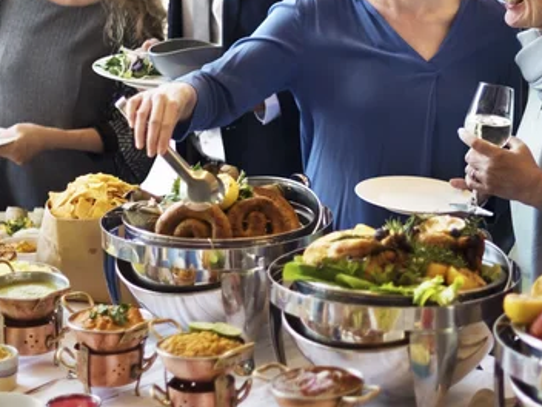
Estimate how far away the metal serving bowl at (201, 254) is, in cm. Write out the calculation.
Edges: (105, 254), (329, 213)
Actual size ≈ 36.5 cm
Apparent size = √((329 - 105)² + (254 - 213)²) = 228 px
Focal length ≈ 1430 px
Depth = focal length · actual size / apparent size = 1430 · 36.5 / 228 = 228.9 cm
